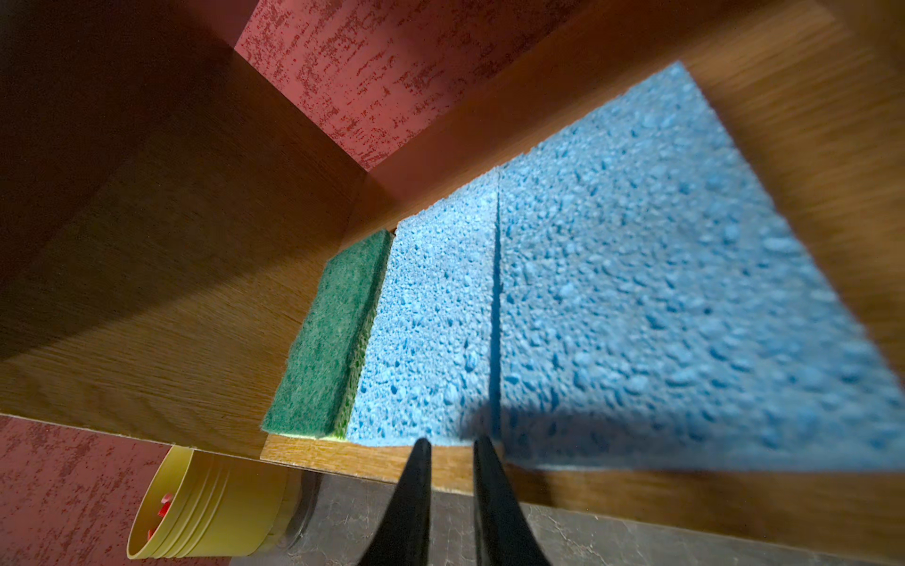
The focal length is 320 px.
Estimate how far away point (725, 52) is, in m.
0.119
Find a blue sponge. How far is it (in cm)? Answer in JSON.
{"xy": [686, 352], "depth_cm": 7.4}
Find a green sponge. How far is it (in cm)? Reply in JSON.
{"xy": [309, 411], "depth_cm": 16.1}
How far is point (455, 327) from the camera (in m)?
0.128
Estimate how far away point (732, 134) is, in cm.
10.4
